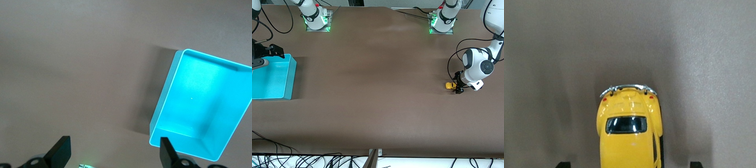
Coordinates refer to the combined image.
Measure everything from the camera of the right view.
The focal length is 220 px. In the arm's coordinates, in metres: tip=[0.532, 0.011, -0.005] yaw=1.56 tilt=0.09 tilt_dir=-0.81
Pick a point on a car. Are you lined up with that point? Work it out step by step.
Car: at (630, 161)
Spot straight below the gripper: (630, 167)
Gap right in the picture ≈ 0.005 m
Gap up in the picture ≈ 0.022 m
Picture right, in the arm's axes = (cos(yaw), sin(yaw)) = (cos(1.56), sin(1.56)) = (0.011, 1.000)
Picture up, in the arm's axes = (-sin(yaw), cos(yaw)) = (-1.000, 0.011)
Move = gap right · picture right + gap up · picture up = 0.005 · (0.011, 1.000) + 0.022 · (-1.000, 0.011) = (-0.022, 0.005) m
Goal = tip + move = (0.532, 0.011) + (-0.022, 0.005) = (0.510, 0.016) m
Distance to move = √((-0.022)² + 0.005²) = 0.023 m
Lined up (within 0.02 m)? 0.023 ≥ 0.02, so no
